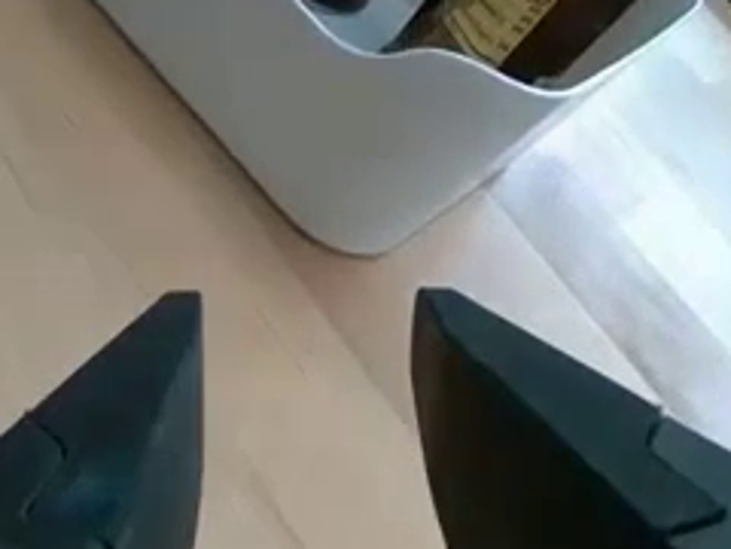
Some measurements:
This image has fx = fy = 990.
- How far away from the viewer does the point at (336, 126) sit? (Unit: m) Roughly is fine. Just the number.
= 0.25
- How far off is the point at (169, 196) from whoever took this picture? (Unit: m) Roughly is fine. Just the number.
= 0.27
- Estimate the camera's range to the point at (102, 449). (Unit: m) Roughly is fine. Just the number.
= 0.07
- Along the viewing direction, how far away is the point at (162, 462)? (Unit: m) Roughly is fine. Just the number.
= 0.07
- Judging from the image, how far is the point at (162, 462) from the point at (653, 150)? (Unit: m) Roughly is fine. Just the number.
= 0.37
